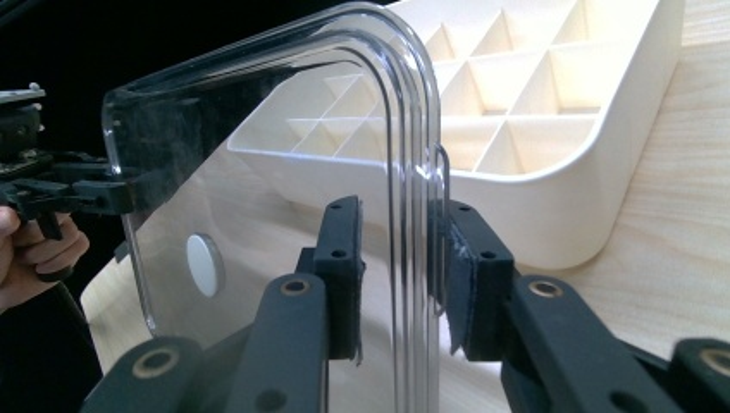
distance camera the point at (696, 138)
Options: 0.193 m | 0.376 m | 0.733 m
0.193 m

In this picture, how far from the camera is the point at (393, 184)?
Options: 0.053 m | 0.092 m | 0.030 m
0.092 m

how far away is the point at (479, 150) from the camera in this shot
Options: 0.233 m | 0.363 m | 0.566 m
0.233 m

